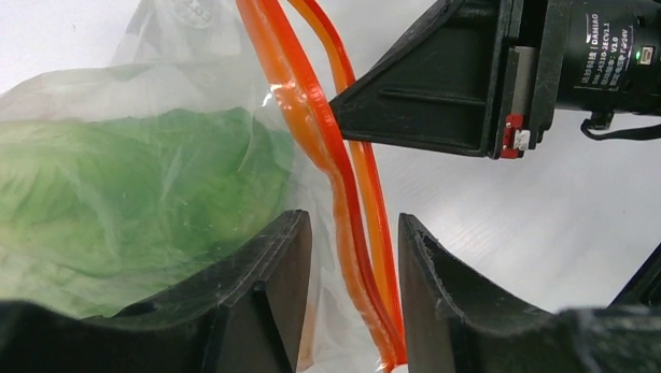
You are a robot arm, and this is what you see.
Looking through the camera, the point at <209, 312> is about 7.3 centimeters away.
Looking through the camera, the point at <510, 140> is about 19.6 centimeters away.
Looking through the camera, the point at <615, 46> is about 18.6 centimeters away.
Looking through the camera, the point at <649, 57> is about 18.6 centimeters away.
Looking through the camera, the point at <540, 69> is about 18.3 centimeters away.
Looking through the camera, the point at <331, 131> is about 17.2 centimeters away.
